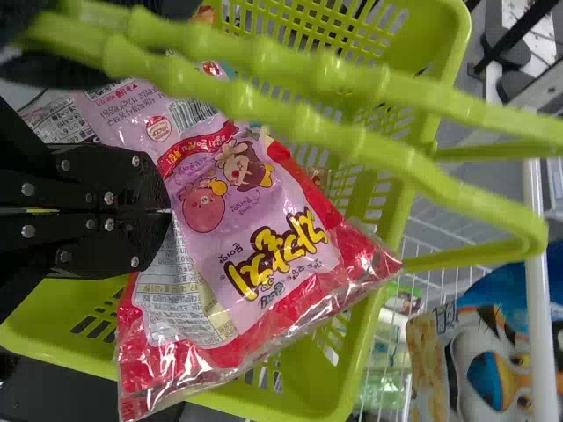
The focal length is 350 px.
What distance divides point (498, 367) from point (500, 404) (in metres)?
0.034

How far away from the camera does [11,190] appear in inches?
3.52

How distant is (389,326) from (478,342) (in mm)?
343

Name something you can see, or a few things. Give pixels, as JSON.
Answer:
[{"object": "pink bag", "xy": [255, 211]}]

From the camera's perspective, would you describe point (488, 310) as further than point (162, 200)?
Yes

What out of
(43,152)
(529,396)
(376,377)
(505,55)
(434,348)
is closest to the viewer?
(43,152)

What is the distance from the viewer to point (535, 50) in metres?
2.231

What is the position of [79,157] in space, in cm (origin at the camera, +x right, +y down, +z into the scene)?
(-6.7, -1.7, 11.3)

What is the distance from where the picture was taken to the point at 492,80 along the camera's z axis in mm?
1945

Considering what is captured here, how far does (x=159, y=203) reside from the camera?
6.20 inches

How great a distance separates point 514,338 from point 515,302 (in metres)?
0.039

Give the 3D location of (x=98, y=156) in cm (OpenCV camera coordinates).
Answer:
(-6.5, -1.8, 12.0)

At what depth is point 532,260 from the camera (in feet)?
0.762

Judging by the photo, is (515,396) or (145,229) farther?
(515,396)

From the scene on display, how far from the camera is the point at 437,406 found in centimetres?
40.4

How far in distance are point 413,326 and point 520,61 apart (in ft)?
7.250

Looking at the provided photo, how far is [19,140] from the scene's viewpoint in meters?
0.093

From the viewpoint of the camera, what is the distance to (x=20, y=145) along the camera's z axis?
0.307 ft
